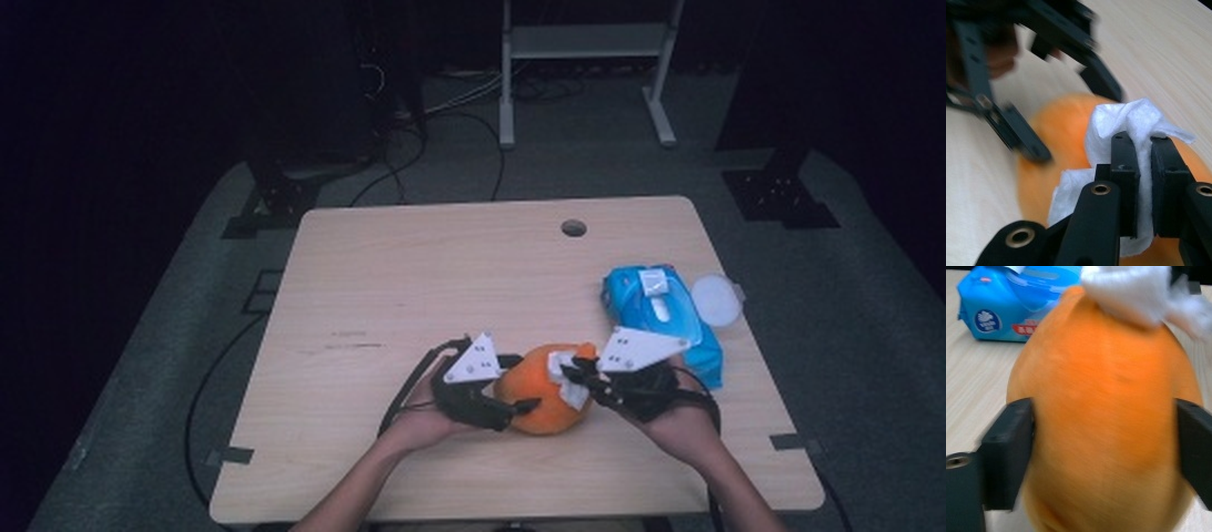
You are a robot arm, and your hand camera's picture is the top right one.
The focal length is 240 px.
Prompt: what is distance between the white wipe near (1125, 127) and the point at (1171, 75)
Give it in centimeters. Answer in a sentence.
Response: The distance of the white wipe near (1125, 127) from the point at (1171, 75) is about 27.6 cm.

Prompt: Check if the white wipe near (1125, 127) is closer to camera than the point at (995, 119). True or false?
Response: True.

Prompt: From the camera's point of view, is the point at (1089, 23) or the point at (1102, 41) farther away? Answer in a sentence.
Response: Of the point at (1102, 41) and the point at (1089, 23), the one farther from the camera is the point at (1102, 41).

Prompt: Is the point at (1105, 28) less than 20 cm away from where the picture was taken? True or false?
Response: False.

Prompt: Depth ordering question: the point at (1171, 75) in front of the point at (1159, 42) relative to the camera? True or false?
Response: True.

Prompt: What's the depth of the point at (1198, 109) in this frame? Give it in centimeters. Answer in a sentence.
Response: From the viewpoint of this photo, the point at (1198, 109) is 30.3 cm away.

